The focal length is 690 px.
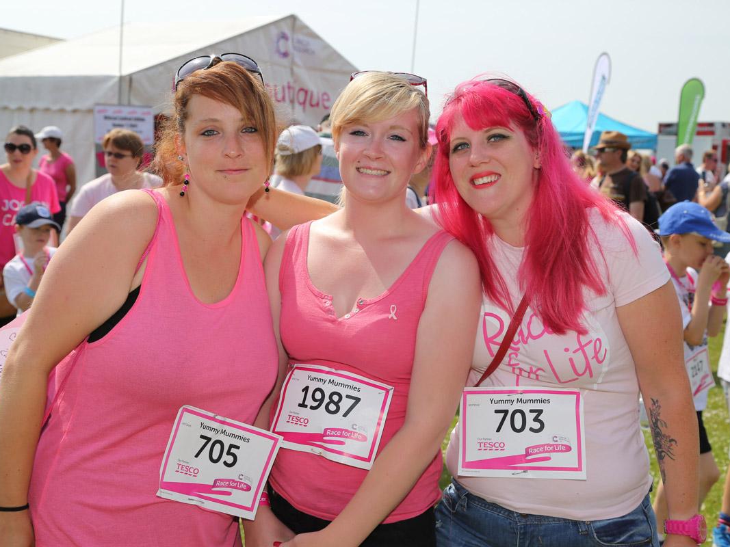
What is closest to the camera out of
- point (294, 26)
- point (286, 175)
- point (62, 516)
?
point (62, 516)

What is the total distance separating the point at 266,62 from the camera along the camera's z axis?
11241mm

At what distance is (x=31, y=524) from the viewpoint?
5.89ft

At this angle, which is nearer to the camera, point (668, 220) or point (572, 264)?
point (572, 264)

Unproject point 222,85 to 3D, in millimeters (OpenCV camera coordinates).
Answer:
(-387, -513, 1859)

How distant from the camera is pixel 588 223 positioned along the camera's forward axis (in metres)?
1.97

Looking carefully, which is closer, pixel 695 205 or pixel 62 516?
pixel 62 516

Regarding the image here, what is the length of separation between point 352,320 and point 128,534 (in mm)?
810

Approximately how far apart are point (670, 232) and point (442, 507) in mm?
2293

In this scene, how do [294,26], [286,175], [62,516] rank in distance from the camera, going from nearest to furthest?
[62,516] < [286,175] < [294,26]

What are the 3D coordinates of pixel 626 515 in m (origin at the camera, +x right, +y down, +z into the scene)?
(0.73, 0.67, 1.93)

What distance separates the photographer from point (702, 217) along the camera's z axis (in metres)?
3.70

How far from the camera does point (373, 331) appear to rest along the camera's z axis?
1861 millimetres

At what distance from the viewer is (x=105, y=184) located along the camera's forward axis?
541cm

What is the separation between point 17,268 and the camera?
4324 millimetres

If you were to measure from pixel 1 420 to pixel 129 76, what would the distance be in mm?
9098

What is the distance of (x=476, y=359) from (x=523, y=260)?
1.05 ft

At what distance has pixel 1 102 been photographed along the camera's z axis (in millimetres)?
11402

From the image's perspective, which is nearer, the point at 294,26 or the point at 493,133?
the point at 493,133

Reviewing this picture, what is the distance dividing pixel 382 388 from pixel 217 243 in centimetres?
62

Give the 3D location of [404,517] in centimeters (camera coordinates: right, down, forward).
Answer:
(11, 69, 195)

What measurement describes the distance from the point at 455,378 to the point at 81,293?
3.25 feet

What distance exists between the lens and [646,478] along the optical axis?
6.59 ft
